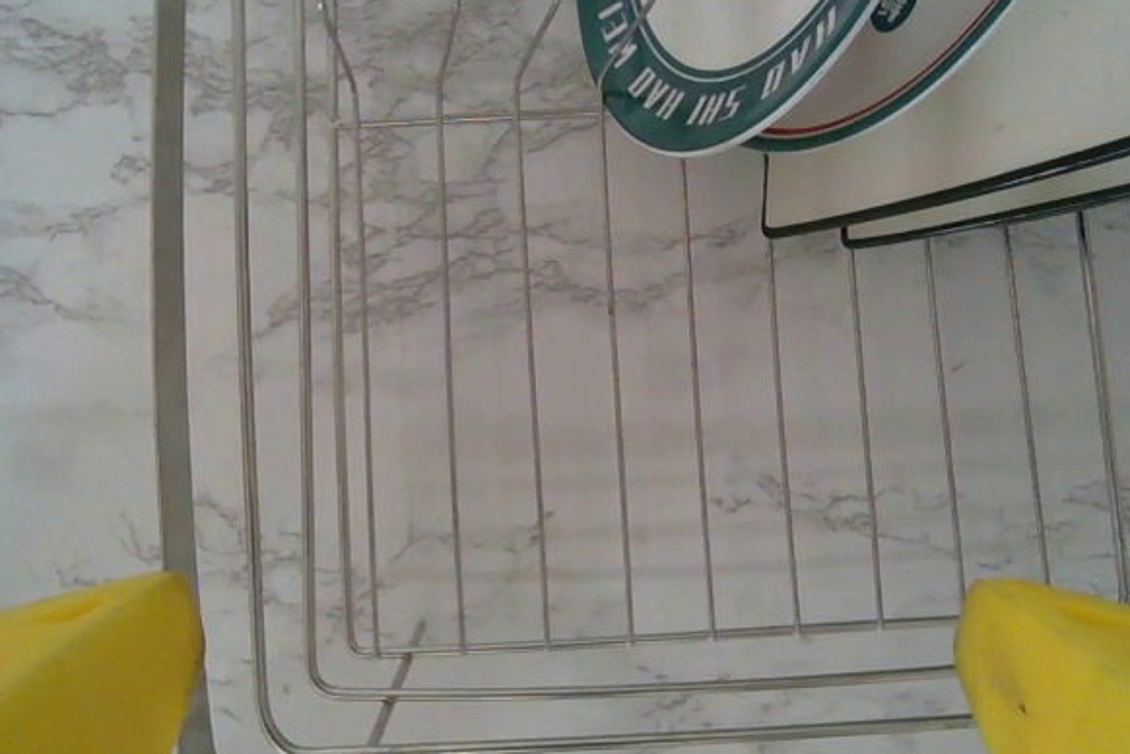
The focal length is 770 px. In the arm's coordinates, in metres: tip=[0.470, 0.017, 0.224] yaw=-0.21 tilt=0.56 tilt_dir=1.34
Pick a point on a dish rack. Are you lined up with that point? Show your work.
Dish rack: pixel (727, 650)
Spot straight below the gripper: (574, 484)
Offset right in the image ≈ 0.059 m
Offset up in the image ≈ -0.063 m
Image right, in the arm's axes = (cos(yaw), sin(yaw)) = (cos(-0.21), sin(-0.21)) = (0.978, -0.208)
Image up, in the arm's axes = (-sin(yaw), cos(yaw)) = (0.208, 0.978)
Move = offset right × image right + offset up × image up = 0.059 × (0.978, -0.208) + (-0.063) × (0.208, 0.978) = (0.045, -0.074) m
New position = tip + move = (0.470, 0.017) + (0.045, -0.074) = (0.515, -0.057) m
Length of the move = √(0.045² + (-0.074)²) = 0.087 m
Lined up (within 0.02 m)? 0.087 ≥ 0.02, so no
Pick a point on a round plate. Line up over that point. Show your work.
Round plate: pixel (740, 32)
Spot straight below the gripper: (574, 484)
Offset right in the image ≈ 0.050 m
Offset up in the image ≈ 0.141 m
Image right, in the arm's axes = (cos(yaw), sin(yaw)) = (cos(-0.21), sin(-0.21)) = (0.978, -0.208)
Image up, in the arm's axes = (-sin(yaw), cos(yaw)) = (0.208, 0.978)
Move = offset right × image right + offset up × image up = 0.050 × (0.978, -0.208) + 0.141 × (0.208, 0.978) = (0.078, 0.127) m
New position = tip + move = (0.470, 0.017) + (0.078, 0.127) = (0.548, 0.144) m
Length of the move = √(0.078² + 0.127²) = 0.149 m
Already lined up (within 0.02 m)? 0.149 ≥ 0.02, so no
